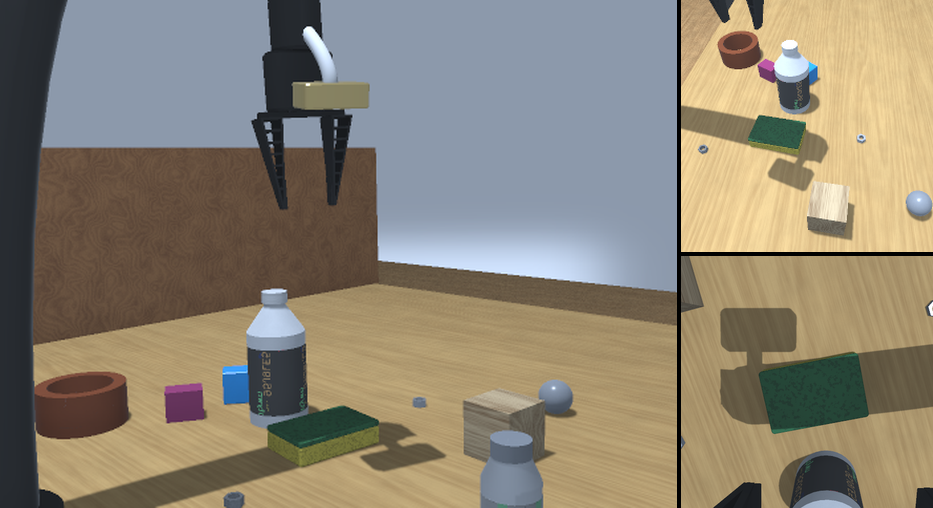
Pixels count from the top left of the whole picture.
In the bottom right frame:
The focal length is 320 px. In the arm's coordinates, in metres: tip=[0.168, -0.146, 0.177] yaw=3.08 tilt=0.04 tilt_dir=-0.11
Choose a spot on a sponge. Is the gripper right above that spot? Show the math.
Sponge: at (814, 392)
Going straight down, the gripper lands at: (828, 381)
Gap right in the image ≈ -0.013 m
Gap up in the image ≈ -0.012 m
Image right, in the arm's axes = (cos(yaw), sin(yaw)) = (cos(3.08), sin(3.08)) = (-0.998, 0.062)
Image up, in the arm's axes = (-sin(yaw), cos(yaw)) = (-0.062, -0.998)
Move = gap right · image right + gap up · image up = -0.013 · (-0.998, 0.062) + (-0.012) · (-0.062, -0.998) = (0.014, 0.011) m
Target = tip + move = (0.168, -0.146) + (0.014, 0.011) = (0.182, -0.135) m
Distance to move = √(0.014² + 0.011²) = 0.018 m
Lined up (within 0.02 m)? 0.018 < 0.02, so yes
